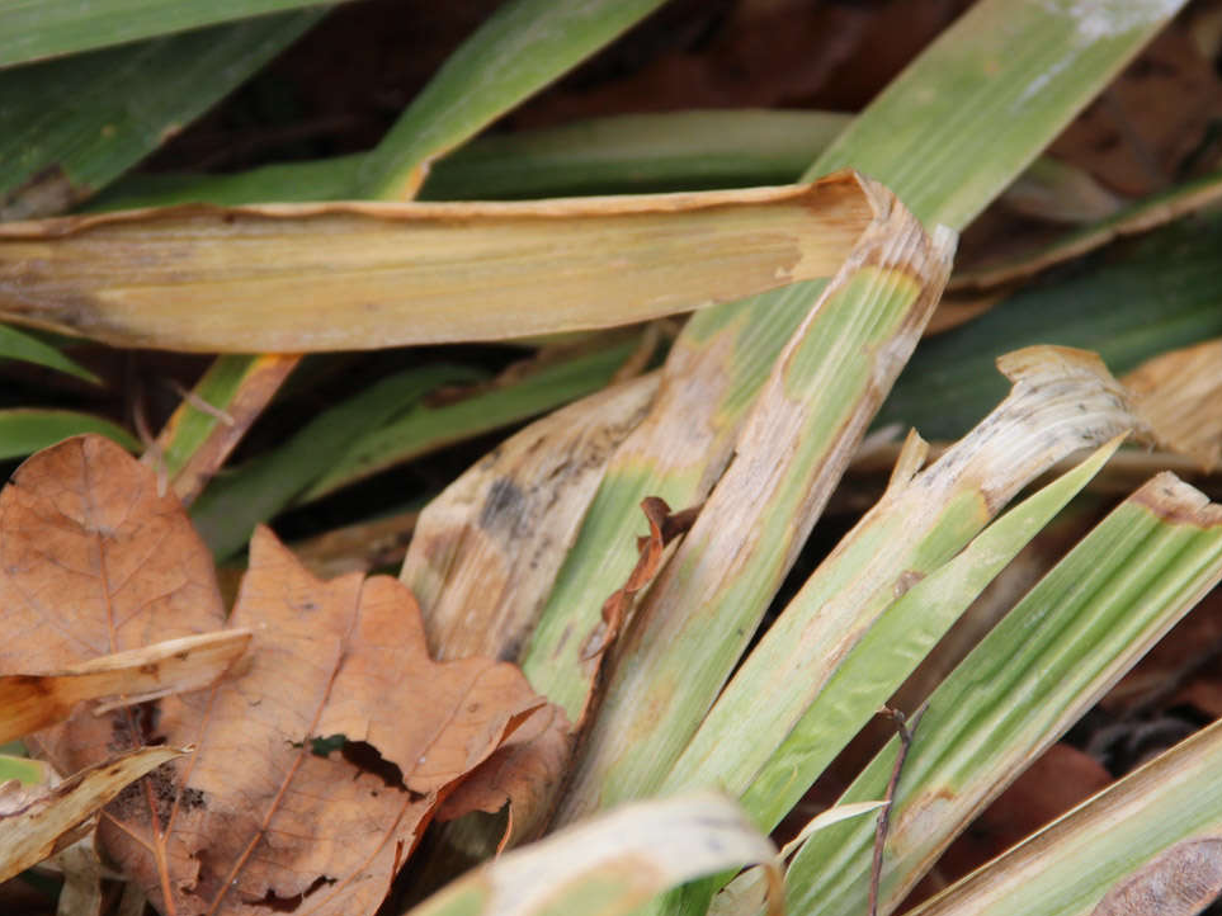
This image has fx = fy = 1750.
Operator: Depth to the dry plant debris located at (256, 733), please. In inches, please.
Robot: 11.3 in.
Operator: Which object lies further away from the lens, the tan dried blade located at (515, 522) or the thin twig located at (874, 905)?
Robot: The tan dried blade.
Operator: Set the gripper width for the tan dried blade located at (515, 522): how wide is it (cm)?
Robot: 2.4 cm.
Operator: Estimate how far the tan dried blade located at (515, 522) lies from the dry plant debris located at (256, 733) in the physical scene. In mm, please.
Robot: 62 mm.
